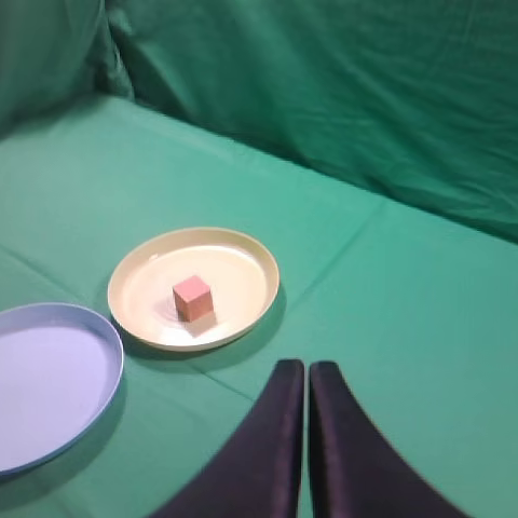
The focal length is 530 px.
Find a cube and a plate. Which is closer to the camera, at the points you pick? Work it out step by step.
Cube: pixel (192, 297), depth ≈ 54.9 cm
Plate: pixel (233, 263), depth ≈ 62.9 cm
Comparison: 54.9 < 62.9
Answer: cube
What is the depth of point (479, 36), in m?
0.586
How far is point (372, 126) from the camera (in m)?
0.723
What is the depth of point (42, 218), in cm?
71.0
